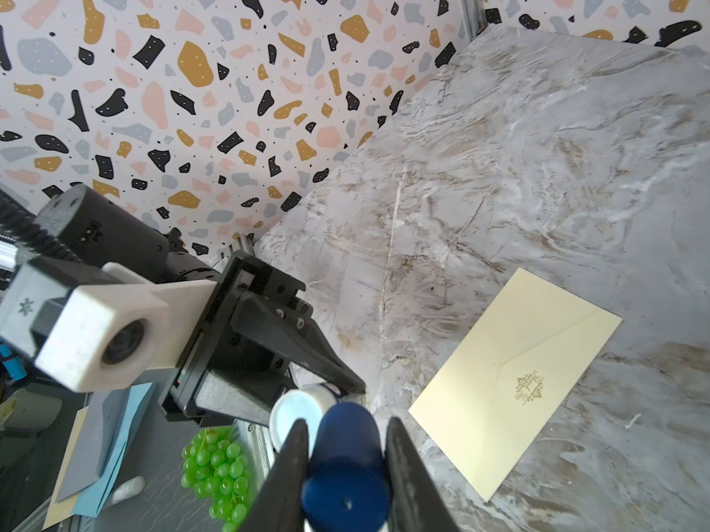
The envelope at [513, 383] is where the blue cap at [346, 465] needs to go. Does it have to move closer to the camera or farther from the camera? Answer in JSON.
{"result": "farther"}
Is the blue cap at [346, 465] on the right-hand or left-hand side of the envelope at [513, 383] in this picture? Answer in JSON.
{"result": "left"}
